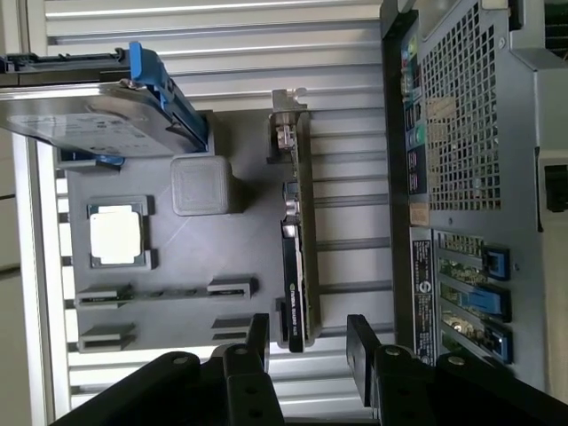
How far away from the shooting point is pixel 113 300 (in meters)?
0.289

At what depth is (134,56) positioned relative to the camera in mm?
150

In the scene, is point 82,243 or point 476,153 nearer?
point 476,153

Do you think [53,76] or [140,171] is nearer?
[53,76]

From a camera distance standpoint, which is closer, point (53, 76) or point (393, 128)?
point (53, 76)

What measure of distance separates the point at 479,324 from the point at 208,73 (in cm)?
28.5

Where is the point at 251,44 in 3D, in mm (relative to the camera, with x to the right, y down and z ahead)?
(-30, -154, 313)

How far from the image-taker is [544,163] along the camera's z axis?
146mm

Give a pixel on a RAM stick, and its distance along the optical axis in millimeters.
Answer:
(164,290), 311 millimeters

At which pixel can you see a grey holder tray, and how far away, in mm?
(195, 257), 310 mm

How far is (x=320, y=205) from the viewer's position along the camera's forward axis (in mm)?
316

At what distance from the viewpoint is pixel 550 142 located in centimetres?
14.5

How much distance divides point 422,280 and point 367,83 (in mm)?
179

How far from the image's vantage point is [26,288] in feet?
1.037

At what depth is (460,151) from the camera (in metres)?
0.209

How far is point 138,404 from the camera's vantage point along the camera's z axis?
0.277ft

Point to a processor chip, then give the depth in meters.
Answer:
[115,234], 0.294 meters

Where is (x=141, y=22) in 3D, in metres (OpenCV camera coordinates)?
(-0.128, -0.174, 0.312)

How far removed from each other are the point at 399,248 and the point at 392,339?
8.6cm

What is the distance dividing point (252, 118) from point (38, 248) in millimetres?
229

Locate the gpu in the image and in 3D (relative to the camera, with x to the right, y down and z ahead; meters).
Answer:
(296, 248), at (0.008, 0.022, 0.236)
